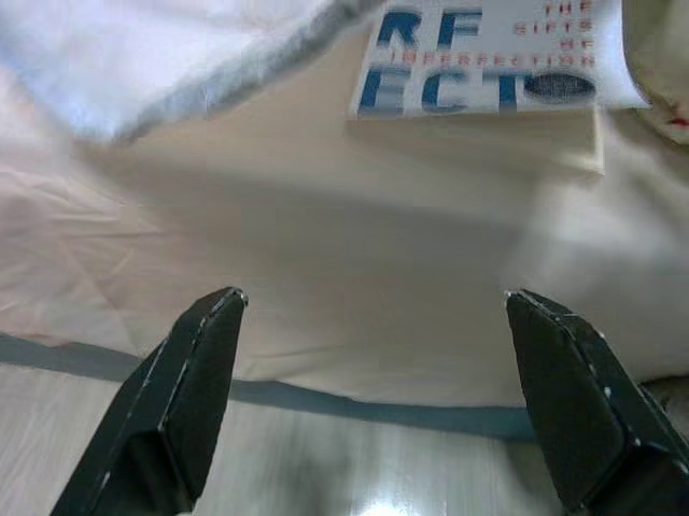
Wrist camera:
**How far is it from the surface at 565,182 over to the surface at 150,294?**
Roughly 0.265 m in a straight line.

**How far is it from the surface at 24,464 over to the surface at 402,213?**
Roughly 0.591 m in a straight line.

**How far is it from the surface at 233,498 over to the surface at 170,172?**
Roughly 0.438 m in a straight line.

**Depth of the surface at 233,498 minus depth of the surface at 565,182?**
0.302 m farther.

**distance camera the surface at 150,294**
0.301 m from the camera.

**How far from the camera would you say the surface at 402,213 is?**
Roughly 0.227 m from the viewpoint.

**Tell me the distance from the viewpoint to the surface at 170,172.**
Looks like 0.225 m.

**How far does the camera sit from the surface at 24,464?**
0.530 m from the camera.

